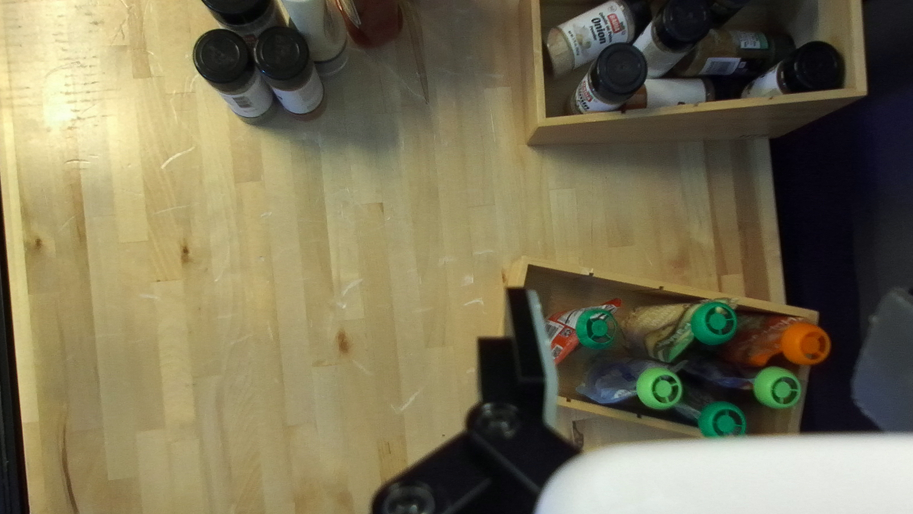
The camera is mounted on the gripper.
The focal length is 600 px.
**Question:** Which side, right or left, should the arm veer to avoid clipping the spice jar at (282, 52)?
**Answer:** right

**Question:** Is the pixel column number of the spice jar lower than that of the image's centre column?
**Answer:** yes

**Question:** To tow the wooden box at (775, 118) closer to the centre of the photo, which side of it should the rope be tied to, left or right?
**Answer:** left

